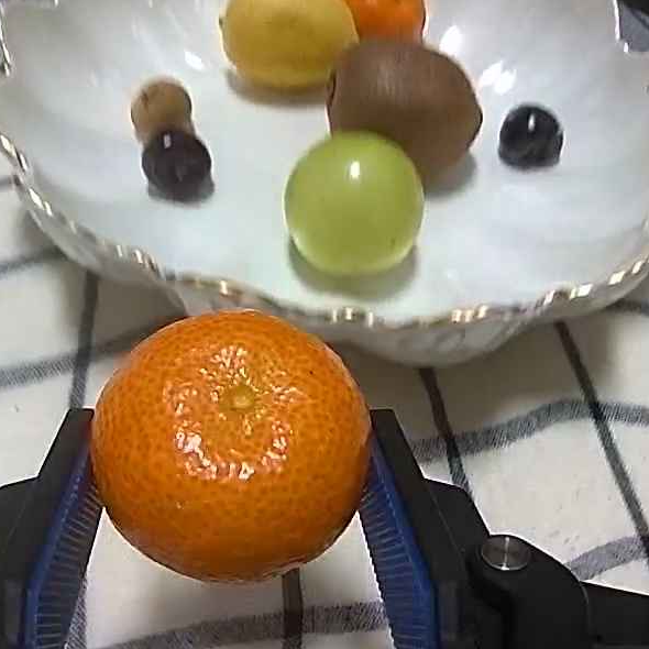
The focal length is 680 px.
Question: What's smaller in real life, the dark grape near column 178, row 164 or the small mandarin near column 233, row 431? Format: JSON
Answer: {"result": "dark grape"}

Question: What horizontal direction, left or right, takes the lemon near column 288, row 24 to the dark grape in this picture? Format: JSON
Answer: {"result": "left"}

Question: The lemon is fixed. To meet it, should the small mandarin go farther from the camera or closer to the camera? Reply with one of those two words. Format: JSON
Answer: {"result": "farther"}

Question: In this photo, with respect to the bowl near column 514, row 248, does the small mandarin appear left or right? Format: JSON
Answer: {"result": "left"}

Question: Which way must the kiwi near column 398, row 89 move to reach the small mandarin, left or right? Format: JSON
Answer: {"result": "left"}

